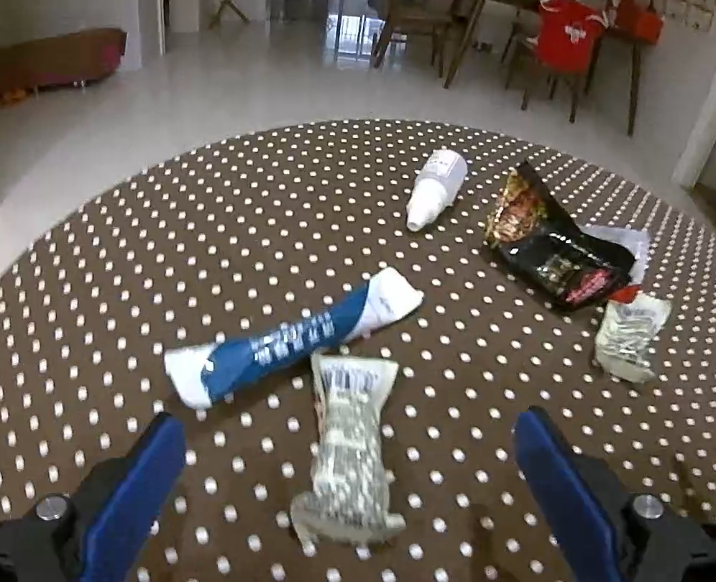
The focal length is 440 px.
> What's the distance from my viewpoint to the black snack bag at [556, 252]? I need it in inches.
The black snack bag at [556, 252] sits about 7.5 in away.
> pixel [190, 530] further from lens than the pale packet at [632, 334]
No
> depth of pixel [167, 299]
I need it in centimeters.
18.1 cm.
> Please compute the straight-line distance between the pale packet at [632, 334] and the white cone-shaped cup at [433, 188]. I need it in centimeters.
I get 12.4 cm.
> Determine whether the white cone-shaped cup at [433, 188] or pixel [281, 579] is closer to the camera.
Pixel [281, 579] is the nearer one.
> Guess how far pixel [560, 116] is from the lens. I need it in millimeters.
Maybe 2504 mm.
